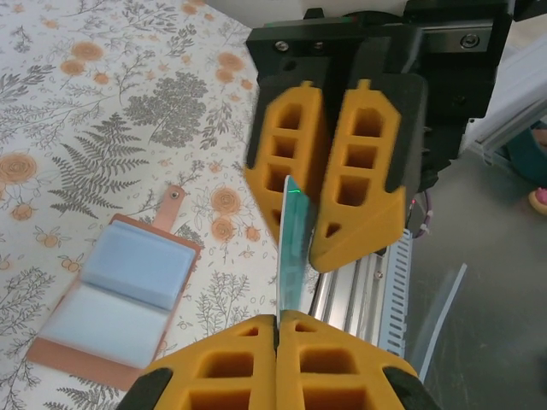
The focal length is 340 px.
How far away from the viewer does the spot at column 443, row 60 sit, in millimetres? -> 132 mm.
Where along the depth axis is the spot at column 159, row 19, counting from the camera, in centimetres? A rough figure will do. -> 57 cm.
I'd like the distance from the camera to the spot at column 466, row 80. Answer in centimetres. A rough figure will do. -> 13 cm.
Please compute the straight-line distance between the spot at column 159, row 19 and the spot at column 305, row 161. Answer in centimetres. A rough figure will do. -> 58 cm.
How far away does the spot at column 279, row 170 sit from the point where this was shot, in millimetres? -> 127 mm.
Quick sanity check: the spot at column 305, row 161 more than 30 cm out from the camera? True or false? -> False.
